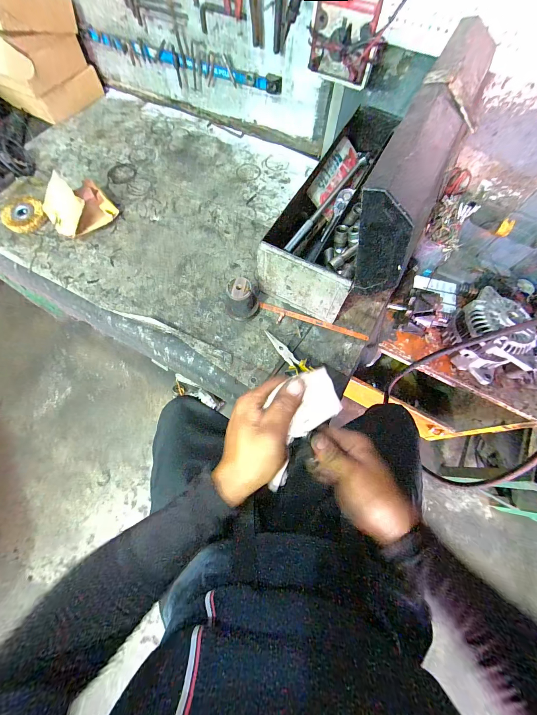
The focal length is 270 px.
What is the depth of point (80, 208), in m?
0.619
